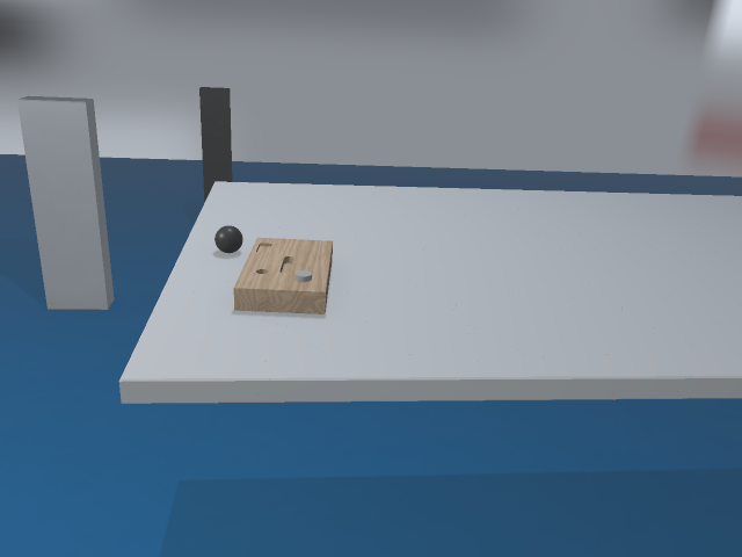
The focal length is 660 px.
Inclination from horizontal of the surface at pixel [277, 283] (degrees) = 1
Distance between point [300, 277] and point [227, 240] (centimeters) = 20.1
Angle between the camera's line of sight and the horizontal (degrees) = 22
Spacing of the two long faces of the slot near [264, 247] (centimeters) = 1.9
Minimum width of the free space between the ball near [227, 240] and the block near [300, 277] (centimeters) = 2.6
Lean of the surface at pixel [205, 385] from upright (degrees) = 3
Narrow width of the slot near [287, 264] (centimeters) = 1.4
